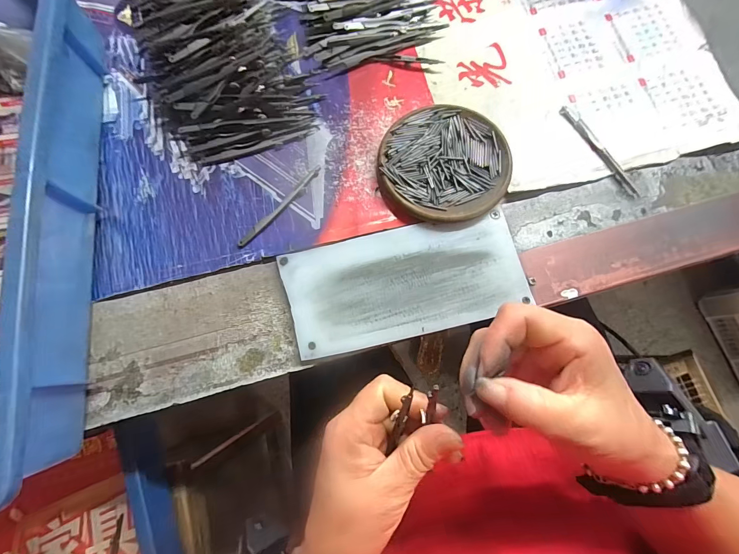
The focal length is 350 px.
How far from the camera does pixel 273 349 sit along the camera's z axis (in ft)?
0.952

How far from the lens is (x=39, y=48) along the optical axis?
0.270 m

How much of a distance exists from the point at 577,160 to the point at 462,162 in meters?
0.106

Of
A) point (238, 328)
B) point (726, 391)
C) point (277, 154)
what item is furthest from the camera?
point (726, 391)

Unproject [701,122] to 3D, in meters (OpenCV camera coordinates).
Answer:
(0.313, -0.146, 0.327)

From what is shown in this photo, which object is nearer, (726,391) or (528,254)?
(528,254)

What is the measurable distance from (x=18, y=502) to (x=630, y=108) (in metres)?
0.823

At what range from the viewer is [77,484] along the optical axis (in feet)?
1.417

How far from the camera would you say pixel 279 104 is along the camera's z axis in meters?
0.324

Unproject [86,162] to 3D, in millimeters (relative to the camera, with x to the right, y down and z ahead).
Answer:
(-261, -105, 319)

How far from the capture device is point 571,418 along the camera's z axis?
17.2cm

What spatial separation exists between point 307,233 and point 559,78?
0.293m

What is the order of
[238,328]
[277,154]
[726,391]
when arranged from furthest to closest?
1. [726,391]
2. [277,154]
3. [238,328]

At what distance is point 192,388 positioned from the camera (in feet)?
0.937

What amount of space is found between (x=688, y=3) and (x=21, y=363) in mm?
673

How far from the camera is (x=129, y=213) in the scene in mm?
319

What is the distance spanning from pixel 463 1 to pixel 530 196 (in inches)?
9.01

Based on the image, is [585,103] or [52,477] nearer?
[585,103]

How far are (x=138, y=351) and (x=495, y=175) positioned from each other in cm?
34.3

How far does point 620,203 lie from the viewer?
0.312 meters

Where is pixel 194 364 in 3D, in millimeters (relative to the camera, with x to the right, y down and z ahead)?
(-146, 74, 289)

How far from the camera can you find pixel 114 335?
0.296 m

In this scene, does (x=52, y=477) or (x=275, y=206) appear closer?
(x=275, y=206)
